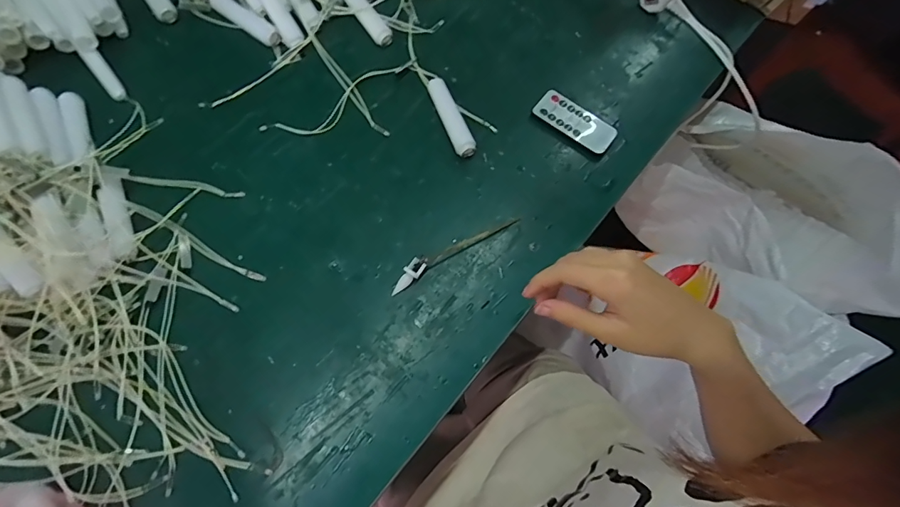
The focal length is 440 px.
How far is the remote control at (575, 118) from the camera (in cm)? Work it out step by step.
Edges: (540, 99), (610, 144)
True size parallel to the image plane ≈ 8.5 cm
Apparent size = sqrt((610 - 540)^2 + (144 - 99)^2) = 83 px
Distance from the camera = focal length * true size / apparent size = 440 * 8.5 / 83 = 45.1 cm
